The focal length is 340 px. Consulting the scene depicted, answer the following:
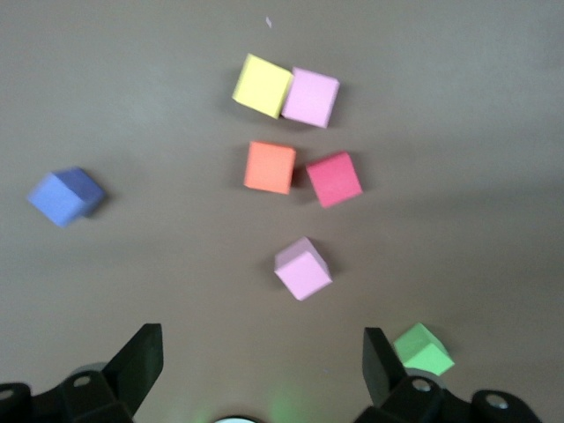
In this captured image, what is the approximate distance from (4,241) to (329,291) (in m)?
0.56

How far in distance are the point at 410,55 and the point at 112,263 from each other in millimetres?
575

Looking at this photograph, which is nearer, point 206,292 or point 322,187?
point 322,187

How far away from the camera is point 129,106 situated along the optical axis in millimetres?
511

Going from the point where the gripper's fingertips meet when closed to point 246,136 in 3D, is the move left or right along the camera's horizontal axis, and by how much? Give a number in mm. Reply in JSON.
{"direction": "left", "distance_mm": 48}

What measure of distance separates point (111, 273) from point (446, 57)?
0.63m

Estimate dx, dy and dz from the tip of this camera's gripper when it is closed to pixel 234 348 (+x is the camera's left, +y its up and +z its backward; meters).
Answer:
(0.081, -0.181, -0.458)

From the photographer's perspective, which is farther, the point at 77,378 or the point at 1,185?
the point at 1,185

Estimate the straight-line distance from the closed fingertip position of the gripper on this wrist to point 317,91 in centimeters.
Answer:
36.4

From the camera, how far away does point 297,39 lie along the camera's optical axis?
0.48m

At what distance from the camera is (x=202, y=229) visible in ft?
1.84

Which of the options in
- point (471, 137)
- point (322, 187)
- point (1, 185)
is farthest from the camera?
point (1, 185)

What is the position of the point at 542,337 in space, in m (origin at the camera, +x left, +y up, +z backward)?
(-0.459, -0.219, -0.603)

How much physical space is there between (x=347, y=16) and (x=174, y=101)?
277 mm

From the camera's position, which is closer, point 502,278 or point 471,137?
point 471,137

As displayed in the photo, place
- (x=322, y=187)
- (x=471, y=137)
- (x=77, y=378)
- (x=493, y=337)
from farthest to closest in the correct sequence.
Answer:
(x=493, y=337)
(x=471, y=137)
(x=322, y=187)
(x=77, y=378)

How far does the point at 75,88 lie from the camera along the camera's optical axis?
19.92 inches

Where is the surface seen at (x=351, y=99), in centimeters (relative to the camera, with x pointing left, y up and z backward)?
(-9.8, 17.2, -50.4)

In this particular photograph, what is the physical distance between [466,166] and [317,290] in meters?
0.31

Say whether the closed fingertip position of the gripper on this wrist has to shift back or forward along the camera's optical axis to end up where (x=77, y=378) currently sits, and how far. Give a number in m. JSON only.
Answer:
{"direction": "back", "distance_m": 0.060}

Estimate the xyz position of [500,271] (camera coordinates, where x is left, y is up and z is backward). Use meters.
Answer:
(-0.363, -0.095, -0.571)

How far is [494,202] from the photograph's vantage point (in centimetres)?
54.1

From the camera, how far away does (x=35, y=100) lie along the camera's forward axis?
51.2 cm

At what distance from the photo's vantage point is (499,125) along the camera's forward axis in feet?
1.67

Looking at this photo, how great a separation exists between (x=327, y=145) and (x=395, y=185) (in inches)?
4.90

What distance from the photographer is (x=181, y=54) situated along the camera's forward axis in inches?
19.31

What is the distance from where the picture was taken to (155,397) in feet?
2.15
